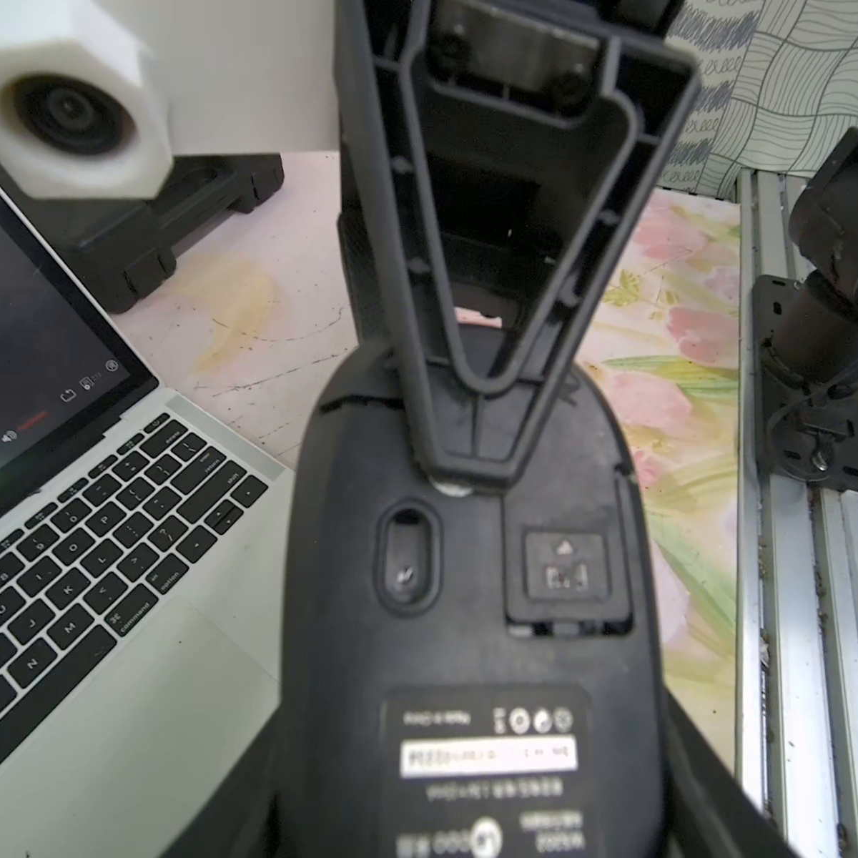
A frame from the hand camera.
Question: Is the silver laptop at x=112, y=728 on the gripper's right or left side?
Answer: left

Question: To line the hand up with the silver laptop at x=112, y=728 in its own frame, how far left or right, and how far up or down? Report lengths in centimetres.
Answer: left by 16.2 / down by 12.8

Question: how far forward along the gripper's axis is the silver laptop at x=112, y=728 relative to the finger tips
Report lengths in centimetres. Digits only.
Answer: 7.3

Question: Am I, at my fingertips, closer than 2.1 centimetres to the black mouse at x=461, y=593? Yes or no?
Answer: No.

